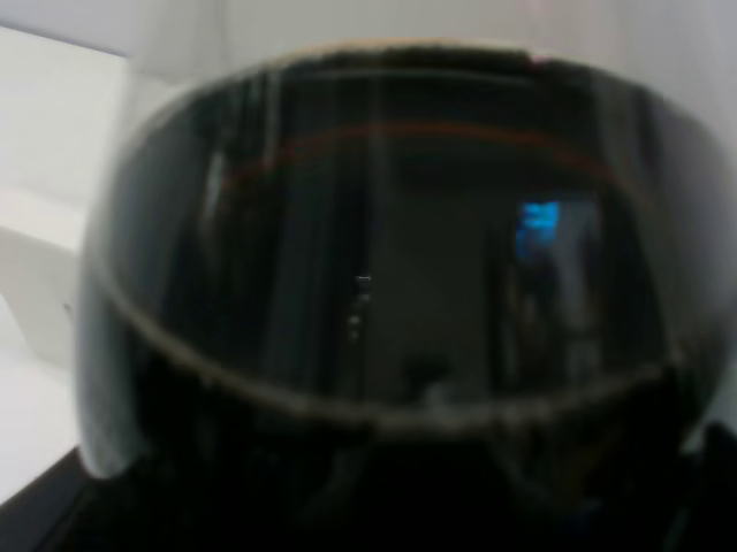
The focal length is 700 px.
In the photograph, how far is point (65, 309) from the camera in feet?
0.78

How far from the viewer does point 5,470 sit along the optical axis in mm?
243

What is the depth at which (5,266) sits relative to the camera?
0.23m

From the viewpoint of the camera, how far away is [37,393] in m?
0.27

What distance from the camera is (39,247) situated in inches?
8.50

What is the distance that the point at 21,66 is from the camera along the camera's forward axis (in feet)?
1.51

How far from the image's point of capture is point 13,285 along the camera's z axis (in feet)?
0.79

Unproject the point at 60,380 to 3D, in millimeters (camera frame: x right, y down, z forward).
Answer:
(-119, 40, 272)

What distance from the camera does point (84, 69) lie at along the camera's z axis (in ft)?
1.49

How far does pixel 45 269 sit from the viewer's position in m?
0.22
